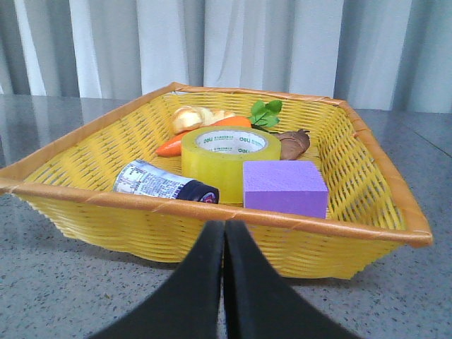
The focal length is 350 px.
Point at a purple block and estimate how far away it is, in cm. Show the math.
Location: (284, 186)
Edge pixels: (243, 189), (328, 189)
Apparent size = 328 - 243 = 85 px
Real size: about 6.2 cm
Depth = focal length * real size / apparent size = 350 * 6.2 / 85 = 25.5 cm
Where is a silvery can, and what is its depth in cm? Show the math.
Location: (164, 185)
Edge pixels: (118, 174), (215, 187)
Apparent size = sqrt((215 - 118)^2 + (187 - 174)^2) = 98 px
Real size: about 8.1 cm
Depth = focal length * real size / apparent size = 350 * 8.1 / 98 = 28.9 cm
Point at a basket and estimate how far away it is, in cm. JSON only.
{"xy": [162, 229], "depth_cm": 23.6}
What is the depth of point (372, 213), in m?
0.27
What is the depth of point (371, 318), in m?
0.24
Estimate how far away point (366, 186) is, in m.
0.31
